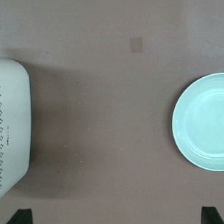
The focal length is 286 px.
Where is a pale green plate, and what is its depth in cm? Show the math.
Position in the image: (221, 121)
Endpoints: (221, 73), (221, 170)
Span in the image = 170 − 73 = 97 px
True span ≈ 20.0 cm
Depth = focal length × true span ÷ span in the image = 286 × 20.0 ÷ 97 = 59.0 cm
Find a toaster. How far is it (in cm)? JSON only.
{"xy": [8, 125], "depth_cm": 45.8}
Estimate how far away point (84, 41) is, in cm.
56.6
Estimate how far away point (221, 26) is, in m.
0.567
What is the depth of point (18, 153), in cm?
50.8
